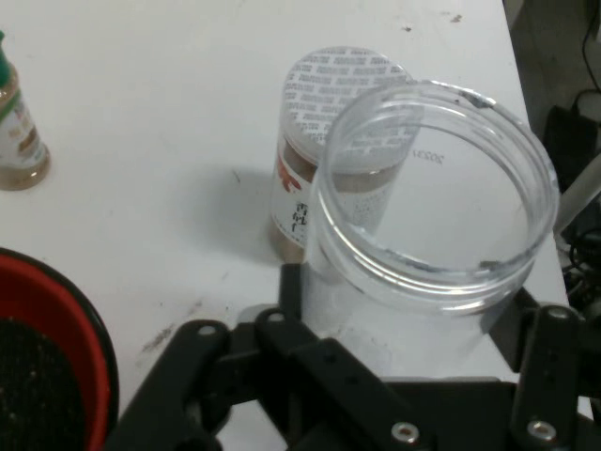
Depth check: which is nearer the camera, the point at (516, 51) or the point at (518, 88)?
the point at (518, 88)
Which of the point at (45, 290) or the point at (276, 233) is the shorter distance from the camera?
the point at (45, 290)
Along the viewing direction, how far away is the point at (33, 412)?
~256mm
